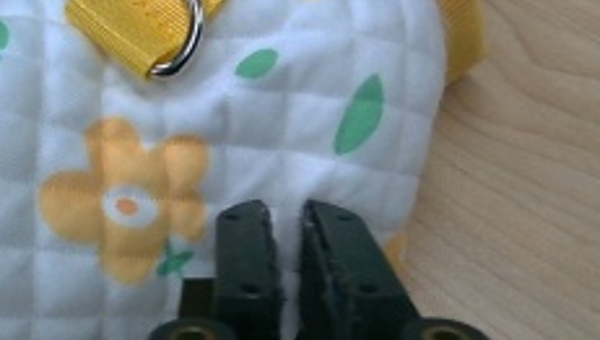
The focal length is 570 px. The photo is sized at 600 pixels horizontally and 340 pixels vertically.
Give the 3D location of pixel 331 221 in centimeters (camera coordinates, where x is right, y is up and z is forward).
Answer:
(0.5, -0.9, 9.4)

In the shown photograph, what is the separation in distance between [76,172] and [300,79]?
44mm

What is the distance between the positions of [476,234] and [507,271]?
0.011m

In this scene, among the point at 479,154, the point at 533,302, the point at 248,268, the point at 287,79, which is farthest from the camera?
the point at 479,154

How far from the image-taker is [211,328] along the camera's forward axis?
66 mm

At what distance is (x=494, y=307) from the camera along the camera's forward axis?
13.3cm

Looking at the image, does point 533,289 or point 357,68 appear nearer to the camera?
point 357,68

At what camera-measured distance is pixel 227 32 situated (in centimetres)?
11.1

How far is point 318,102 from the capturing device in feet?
0.329

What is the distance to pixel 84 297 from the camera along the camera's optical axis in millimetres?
85

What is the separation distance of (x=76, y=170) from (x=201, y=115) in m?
0.026

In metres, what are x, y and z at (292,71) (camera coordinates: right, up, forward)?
(-0.002, 0.017, 0.101)

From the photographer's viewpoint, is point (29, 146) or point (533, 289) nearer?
point (29, 146)

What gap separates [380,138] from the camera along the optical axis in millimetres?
105

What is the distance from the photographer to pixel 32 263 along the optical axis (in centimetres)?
8.3

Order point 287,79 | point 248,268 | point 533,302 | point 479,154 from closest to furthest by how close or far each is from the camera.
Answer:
point 248,268, point 287,79, point 533,302, point 479,154

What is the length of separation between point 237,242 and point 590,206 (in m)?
0.098

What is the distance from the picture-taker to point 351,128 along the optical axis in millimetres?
103

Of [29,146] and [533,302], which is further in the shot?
[533,302]

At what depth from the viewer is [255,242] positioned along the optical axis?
0.282 feet

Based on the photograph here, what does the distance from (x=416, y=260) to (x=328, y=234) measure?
59mm

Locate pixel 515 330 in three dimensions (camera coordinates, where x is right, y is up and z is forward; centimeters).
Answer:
(4.8, -3.6, 13.0)

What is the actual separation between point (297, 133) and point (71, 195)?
0.139ft
